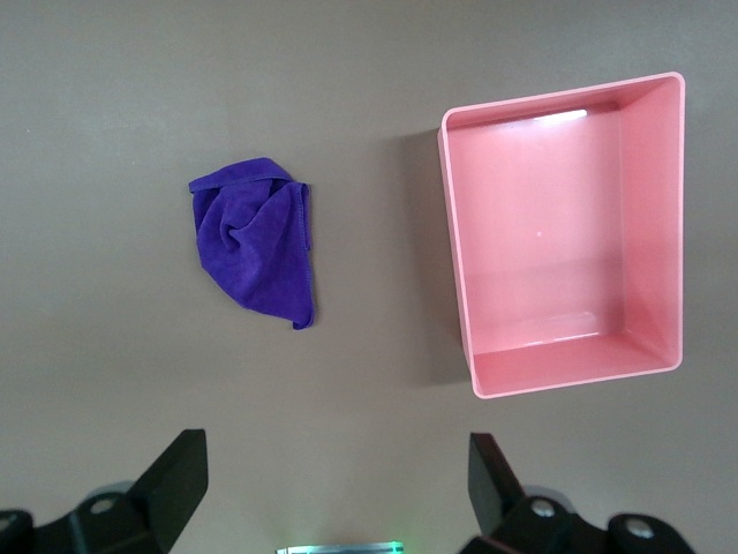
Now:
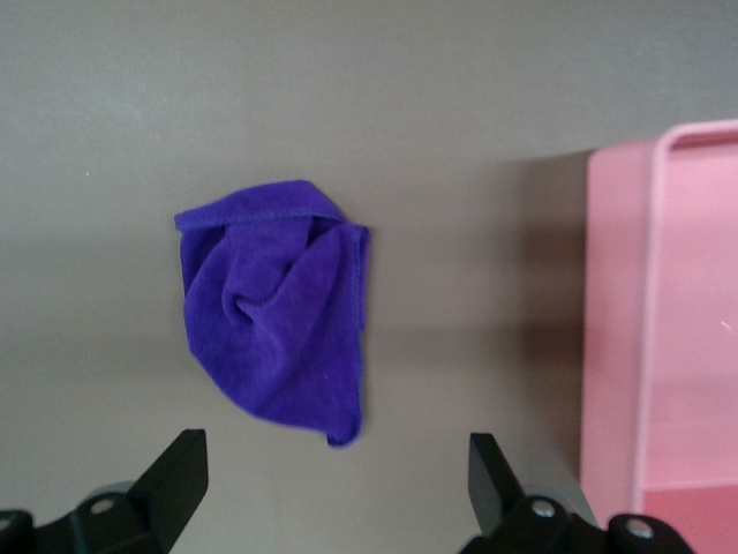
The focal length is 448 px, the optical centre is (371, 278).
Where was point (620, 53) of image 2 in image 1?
[447, 70]
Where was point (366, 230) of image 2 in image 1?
[305, 185]
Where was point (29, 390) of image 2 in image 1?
[99, 306]
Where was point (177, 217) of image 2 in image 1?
[190, 184]
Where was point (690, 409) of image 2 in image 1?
[524, 291]
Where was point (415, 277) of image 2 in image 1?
[339, 214]
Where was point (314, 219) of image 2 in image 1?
[273, 180]
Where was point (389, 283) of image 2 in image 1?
[323, 219]
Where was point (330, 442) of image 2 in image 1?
[294, 327]
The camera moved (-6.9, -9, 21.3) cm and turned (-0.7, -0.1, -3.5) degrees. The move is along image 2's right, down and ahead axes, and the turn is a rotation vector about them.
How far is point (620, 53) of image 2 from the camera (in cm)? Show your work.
Same point in image 1: (447, 70)
Lens distortion: small
Corrected for the turn = (447, 70) rotated by (0.7, 0.1, 3.5) degrees = (461, 68)
Disparity in x = 461 - 620 = -159 px
Pixels from centre = 461 - 371 = 90 px
Depth = (focal length * move right - pixels from centre * move ahead) / disparity = (448 * (-6.9) - 90 * 21.3) / (-159) = (-3091.2 - 1917) / (-159) = -5008.2 / (-159) = 31.5 cm
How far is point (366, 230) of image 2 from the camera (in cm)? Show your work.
Same point in image 1: (305, 185)
Lens distortion: small
Corrected for the turn = (305, 185) rotated by (0.7, 0.1, 3.5) degrees = (312, 175)
Disparity in y = 175 - 230 = -55 px
Pixels from centre = 175 - 278 = -103 px
Depth = (focal length * move down - pixels from centre * move ahead) / disparity = (448 * (-9) - (-103) * 21.3) / (-55) = (-4032 - (-2193.9)) / (-55) = -1838.1 / (-55) = 33.4 cm
